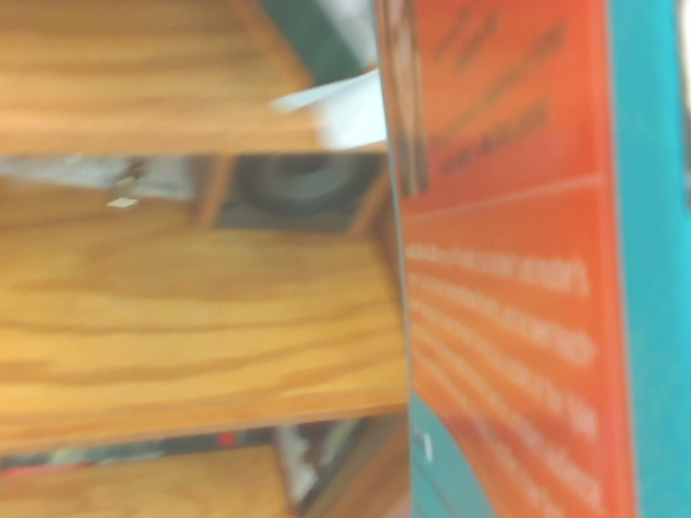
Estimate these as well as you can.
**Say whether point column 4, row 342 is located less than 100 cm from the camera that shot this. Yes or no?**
Yes

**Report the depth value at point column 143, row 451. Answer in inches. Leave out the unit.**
42.8

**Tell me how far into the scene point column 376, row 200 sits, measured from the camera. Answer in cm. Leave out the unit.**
85.4

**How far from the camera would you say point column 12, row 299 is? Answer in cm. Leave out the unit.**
74.8

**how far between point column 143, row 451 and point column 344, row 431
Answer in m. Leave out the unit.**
0.242

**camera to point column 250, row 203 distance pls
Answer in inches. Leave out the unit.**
32.3

